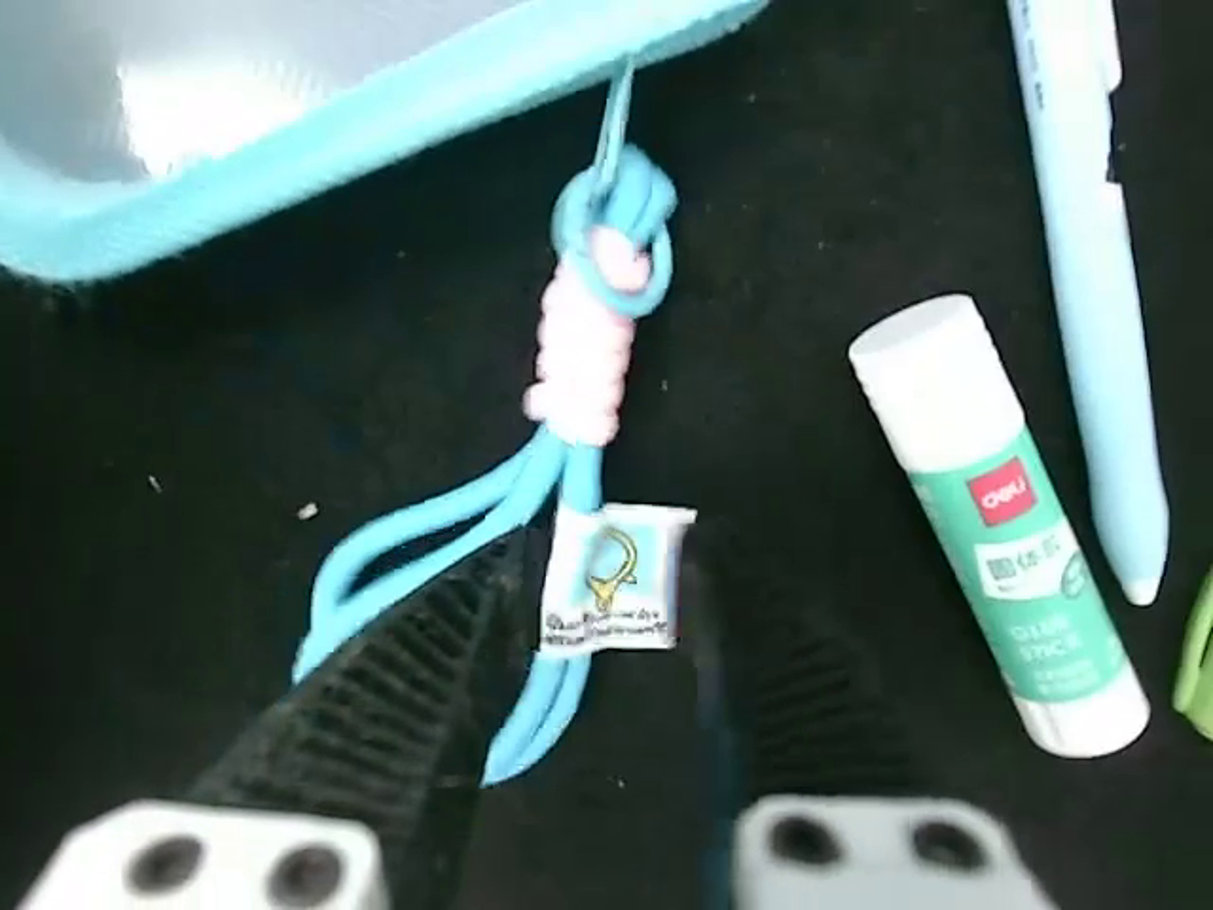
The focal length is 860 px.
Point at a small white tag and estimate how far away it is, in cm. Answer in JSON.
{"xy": [613, 567], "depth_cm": 15.5}
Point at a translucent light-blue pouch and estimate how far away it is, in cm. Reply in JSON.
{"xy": [165, 122], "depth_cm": 13.9}
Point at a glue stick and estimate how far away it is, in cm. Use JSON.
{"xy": [929, 368], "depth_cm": 13.0}
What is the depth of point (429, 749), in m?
0.091
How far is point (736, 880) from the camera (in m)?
0.073
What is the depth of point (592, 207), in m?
0.135
